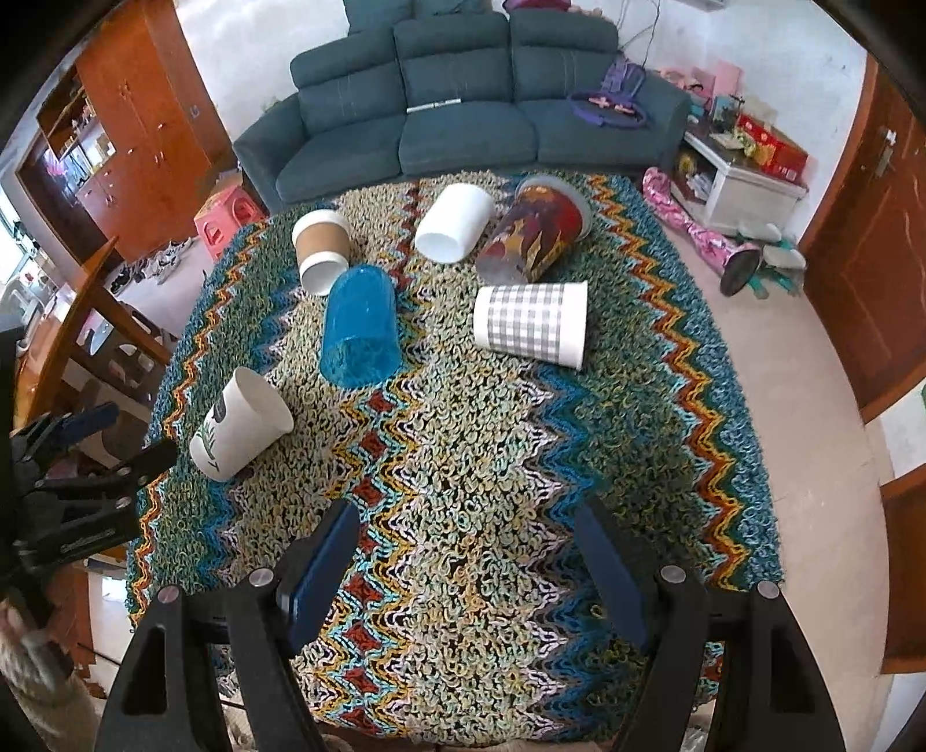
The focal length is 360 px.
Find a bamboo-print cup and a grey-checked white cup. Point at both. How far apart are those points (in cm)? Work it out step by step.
Bamboo-print cup: pixel (241, 426), depth ≈ 22.9 cm
Grey-checked white cup: pixel (533, 324), depth ≈ 24.3 cm
Offset in the image plane ≈ 22.7 cm
Depth offset = 24.3 - 22.9 = 1.4 cm
Distance = √(offset in the image plane² + depth offset²) = √(22.7² + 1.4²) = 22.7 cm
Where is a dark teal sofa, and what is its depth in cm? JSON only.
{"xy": [463, 110], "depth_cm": 123.5}
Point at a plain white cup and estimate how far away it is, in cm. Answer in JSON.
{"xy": [455, 223], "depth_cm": 31.4}
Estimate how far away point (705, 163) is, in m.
1.107
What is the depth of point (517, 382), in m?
0.284
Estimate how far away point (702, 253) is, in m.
1.085
